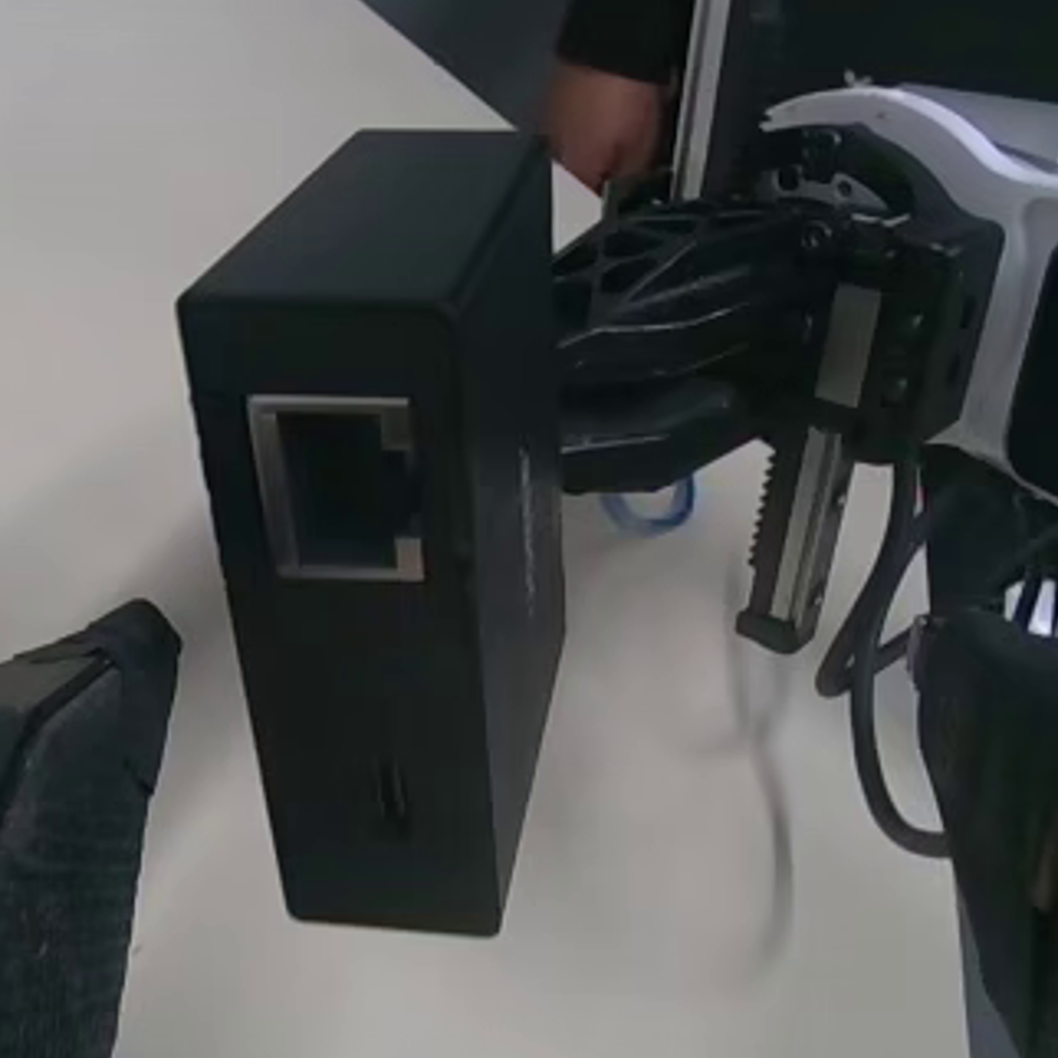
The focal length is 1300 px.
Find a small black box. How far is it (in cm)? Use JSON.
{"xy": [372, 372], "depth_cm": 9.5}
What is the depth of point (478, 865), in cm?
11.3
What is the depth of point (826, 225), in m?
0.189
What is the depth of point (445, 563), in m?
0.100
